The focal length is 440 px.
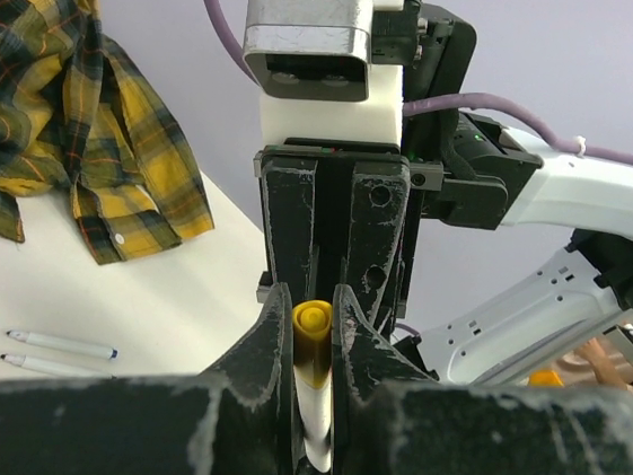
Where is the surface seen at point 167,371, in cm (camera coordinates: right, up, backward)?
(-14.1, -12.7, -41.8)

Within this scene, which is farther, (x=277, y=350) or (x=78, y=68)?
(x=78, y=68)

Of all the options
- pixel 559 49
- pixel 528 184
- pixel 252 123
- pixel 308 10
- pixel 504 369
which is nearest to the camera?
pixel 308 10

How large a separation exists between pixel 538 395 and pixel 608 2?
77.3cm

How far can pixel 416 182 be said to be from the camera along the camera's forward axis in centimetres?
19.2

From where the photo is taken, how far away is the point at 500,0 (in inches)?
24.81

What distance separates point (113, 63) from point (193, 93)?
0.226 m

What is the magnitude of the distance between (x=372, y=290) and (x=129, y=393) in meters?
0.150

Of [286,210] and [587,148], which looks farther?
[587,148]

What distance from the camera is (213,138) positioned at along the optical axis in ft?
2.593

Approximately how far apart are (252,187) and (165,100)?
8.52 inches

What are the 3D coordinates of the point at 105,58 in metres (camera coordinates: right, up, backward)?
(-0.263, 0.224, -0.547)

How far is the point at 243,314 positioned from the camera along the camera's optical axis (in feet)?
1.842

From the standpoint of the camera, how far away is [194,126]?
79.0 centimetres

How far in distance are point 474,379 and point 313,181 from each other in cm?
37.6

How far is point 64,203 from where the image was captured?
0.461 meters

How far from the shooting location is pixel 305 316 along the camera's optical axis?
0.392 feet

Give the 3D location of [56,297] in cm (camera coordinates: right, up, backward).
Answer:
(-22.7, -5.2, -38.4)

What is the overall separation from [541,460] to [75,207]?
0.496 meters

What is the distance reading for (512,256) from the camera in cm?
76.2

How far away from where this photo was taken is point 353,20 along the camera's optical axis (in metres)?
0.137

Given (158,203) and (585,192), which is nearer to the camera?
(585,192)

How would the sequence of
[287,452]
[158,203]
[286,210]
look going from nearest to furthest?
[287,452]
[286,210]
[158,203]
